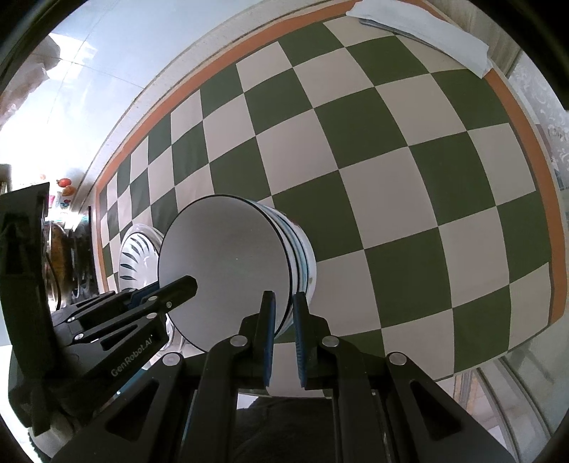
Input: How far does point (186, 320) lie from the point of view of this shot? Roughly is fine.
Output: roughly 151 millimeters
Input: For point (388, 145) and point (209, 270), which is farther from the camera?
Output: point (388, 145)
Input: Camera-wise, point (225, 363) or point (239, 272), which is closer?
Output: point (225, 363)
Input: How far does point (239, 272) sit from point (182, 113)? Roughly is fine.
Output: roughly 323 millimeters
Input: how much further back is point (182, 113) compared to point (406, 223)
Roughly is fine.
Output: roughly 122 millimeters
Input: dist point (209, 270) to point (388, 145)? Roughly is fine.
Output: roughly 194 millimeters
Input: Distance from point (186, 320) to point (406, 223)? Roughly is fine.
Output: roughly 204 millimeters
